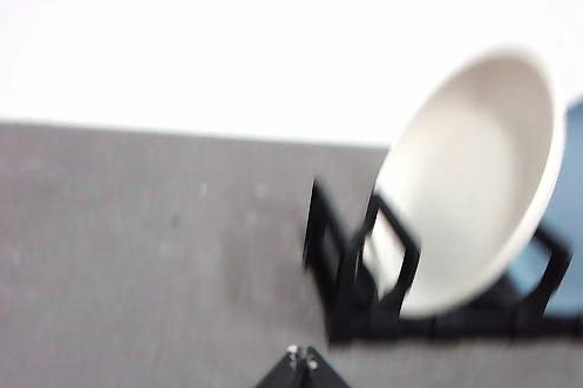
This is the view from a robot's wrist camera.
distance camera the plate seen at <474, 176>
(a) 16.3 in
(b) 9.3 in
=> a
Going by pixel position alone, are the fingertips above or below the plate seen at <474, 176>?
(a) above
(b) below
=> b
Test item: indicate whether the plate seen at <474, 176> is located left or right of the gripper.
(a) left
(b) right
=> b
